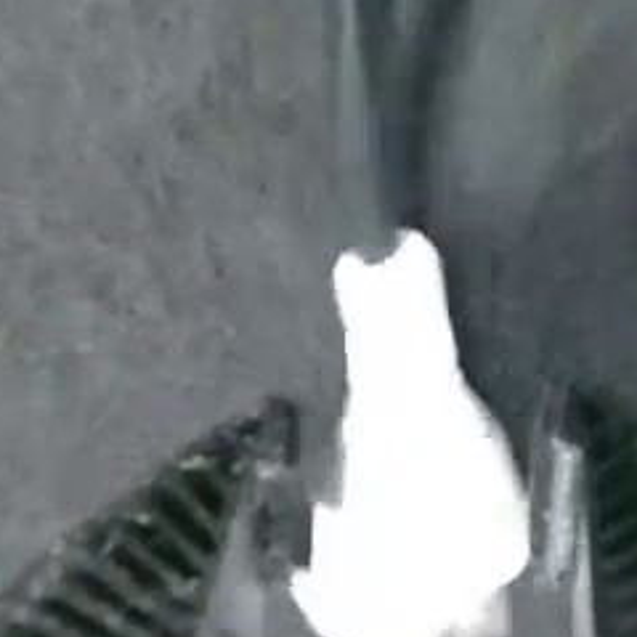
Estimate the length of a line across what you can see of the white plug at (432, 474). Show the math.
True span: about 1.8 cm
Opposite edges: (338, 462), (522, 486)
Apparent span = sqrt((522 - 338)^2 + (486 - 462)^2) = 186 px
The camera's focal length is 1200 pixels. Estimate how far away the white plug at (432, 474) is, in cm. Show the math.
Distance = focal length * true span / apparent span = 1200 * 1.8 / 186 = 11.6 cm
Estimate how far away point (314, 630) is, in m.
0.150
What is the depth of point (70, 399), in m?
0.129
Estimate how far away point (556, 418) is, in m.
0.116
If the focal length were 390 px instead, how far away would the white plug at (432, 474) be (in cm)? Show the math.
Distance = focal length * true span / apparent span = 390 * 1.8 / 186 = 3.8 cm
